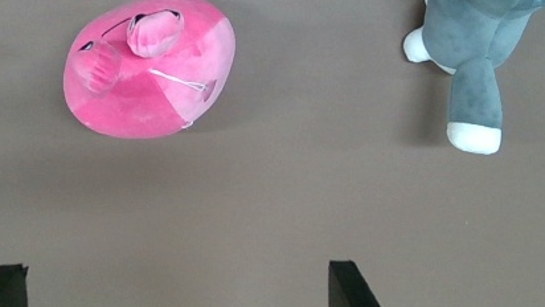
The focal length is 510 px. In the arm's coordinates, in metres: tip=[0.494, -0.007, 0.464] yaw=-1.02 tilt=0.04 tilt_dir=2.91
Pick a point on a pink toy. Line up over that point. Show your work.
Pink toy: pixel (150, 66)
Going straight down, the gripper lands at: (208, 92)
Offset right in the image ≈ -0.051 m
Offset up in the image ≈ 0.031 m
Image right, in the arm's axes = (cos(yaw), sin(yaw)) = (cos(-1.02), sin(-1.02)) = (0.523, -0.852)
Image up, in the arm's axes = (-sin(yaw), cos(yaw)) = (0.852, 0.523)
Move = offset right × image right + offset up × image up = -0.051 × (0.523, -0.852) + 0.031 × (0.852, 0.523) = (0.000, 0.060) m
New position = tip + move = (0.494, -0.007) + (0.000, 0.060) = (0.494, 0.053) m
Distance to move = √(0.000² + 0.060²) = 0.060 m
Lined up to begin with (within 0.02 m)? 0.060 ≥ 0.02, so no
